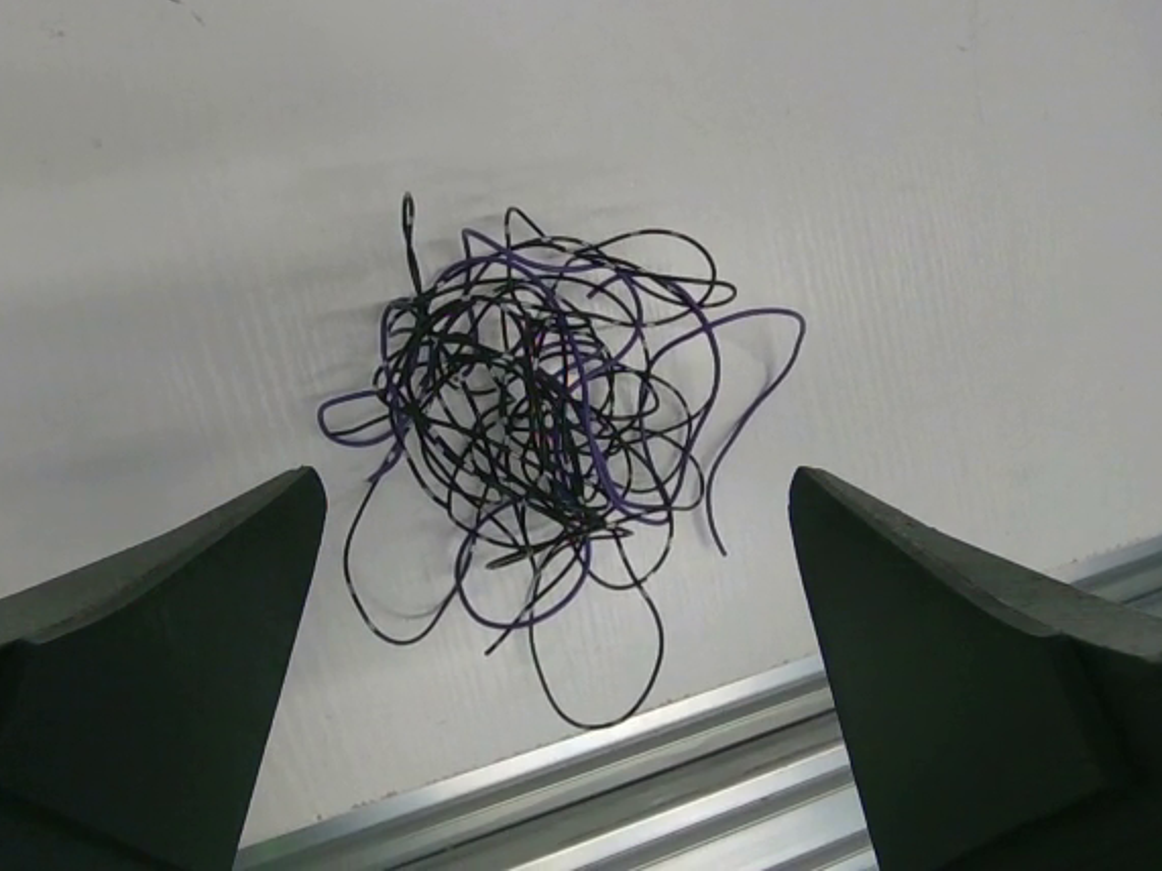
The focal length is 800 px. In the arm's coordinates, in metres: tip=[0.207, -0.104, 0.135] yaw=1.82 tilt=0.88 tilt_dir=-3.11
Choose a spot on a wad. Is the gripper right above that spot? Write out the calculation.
Wad: pixel (538, 393)
Where the gripper would land: (466, 434)
Gap right in the image ≈ 0.020 m
Gap up in the image ≈ 0.014 m
Image right, in the arm's axes = (cos(yaw), sin(yaw)) = (cos(1.82), sin(1.82)) = (-0.247, 0.969)
Image up, in the arm's axes = (-sin(yaw), cos(yaw)) = (-0.969, -0.247)
Move = gap right × image right + gap up × image up = 0.020 × (-0.247, 0.969) + 0.014 × (-0.969, -0.247) = (-0.019, 0.016) m
Goal = tip + move = (0.207, -0.104) + (-0.019, 0.016) = (0.188, -0.088) m
Distance to move = √((-0.019)² + 0.016²) = 0.025 m
Lined up (within 0.02 m)? 0.025 ≥ 0.02, so no
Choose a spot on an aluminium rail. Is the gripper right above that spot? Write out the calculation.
Aluminium rail: pixel (721, 749)
Where the gripper would land: (466, 434)
Gap right in the image ≈ 0.096 m
Gap up in the image ≈ -0.124 m
Image right, in the arm's axes = (cos(yaw), sin(yaw)) = (cos(1.82), sin(1.82)) = (-0.247, 0.969)
Image up, in the arm's axes = (-sin(yaw), cos(yaw)) = (-0.969, -0.247)
Move = gap right × image right + gap up × image up = 0.096 × (-0.247, 0.969) + (-0.124) × (-0.969, -0.247) = (0.096, 0.124) m
Goal = tip + move = (0.207, -0.104) + (0.096, 0.124) = (0.303, 0.020) m
Distance to move = √(0.096² + 0.124²) = 0.157 m
Lined up (within 0.02 m)? 0.157 ≥ 0.02, so no
